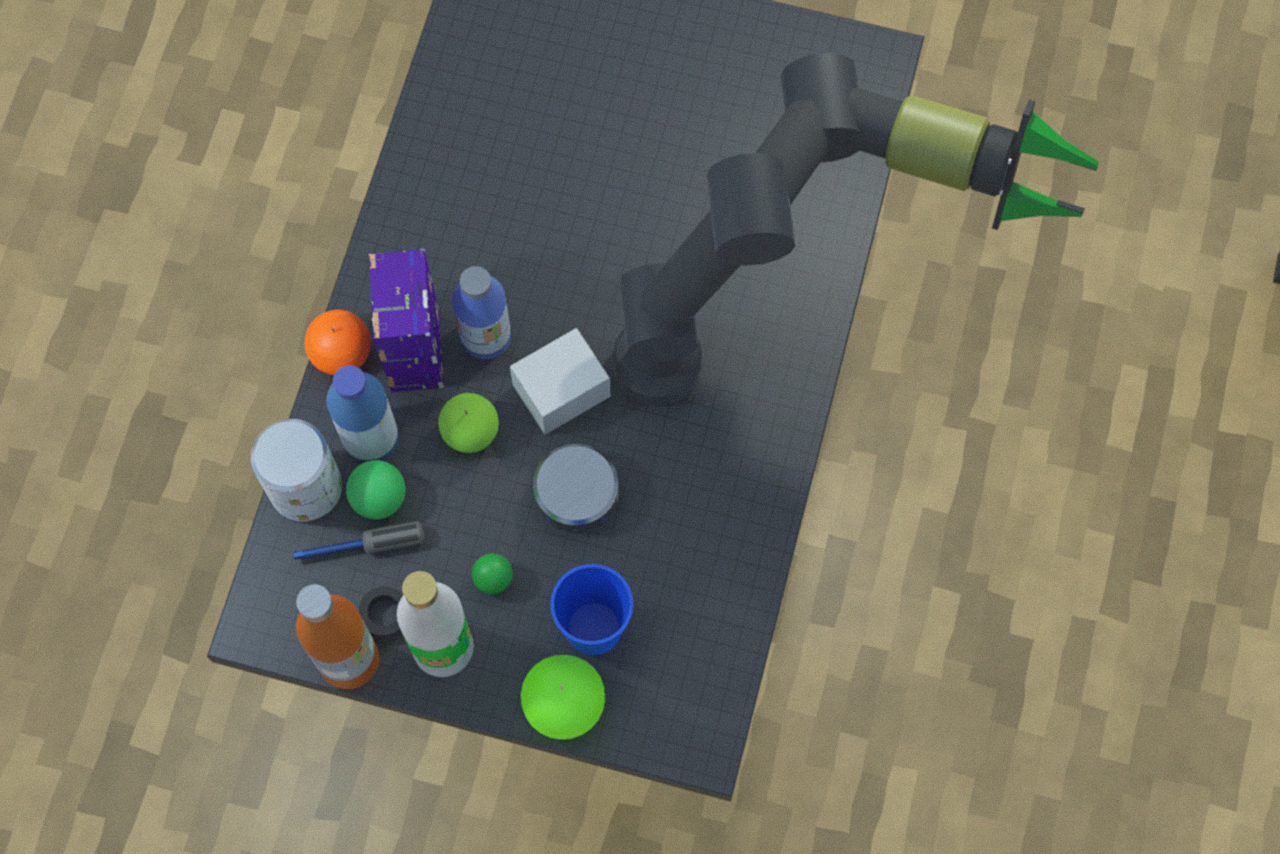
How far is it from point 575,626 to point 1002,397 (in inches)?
44.57

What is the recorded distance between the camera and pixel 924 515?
9.545 feet

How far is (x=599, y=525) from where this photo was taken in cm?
206.3

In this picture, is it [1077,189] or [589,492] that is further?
[1077,189]

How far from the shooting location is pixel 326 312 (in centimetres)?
209.2

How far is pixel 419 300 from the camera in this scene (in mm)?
1984

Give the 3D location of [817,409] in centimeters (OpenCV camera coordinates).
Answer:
(18.2, -1.8, 210.9)

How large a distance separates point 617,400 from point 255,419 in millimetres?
996

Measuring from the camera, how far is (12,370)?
2980 mm

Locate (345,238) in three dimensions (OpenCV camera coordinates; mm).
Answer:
(-437, -280, 3048)

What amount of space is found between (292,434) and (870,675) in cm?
112.4

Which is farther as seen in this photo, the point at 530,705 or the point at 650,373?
the point at 650,373

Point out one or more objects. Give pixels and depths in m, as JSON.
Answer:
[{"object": "bottle", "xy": [335, 638], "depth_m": 1.862}]

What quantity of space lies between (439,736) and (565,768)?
178 mm

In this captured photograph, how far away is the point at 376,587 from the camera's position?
80.58 inches

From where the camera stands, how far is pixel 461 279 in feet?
6.55

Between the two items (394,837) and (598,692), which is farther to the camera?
(394,837)

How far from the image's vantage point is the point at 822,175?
219.6 cm
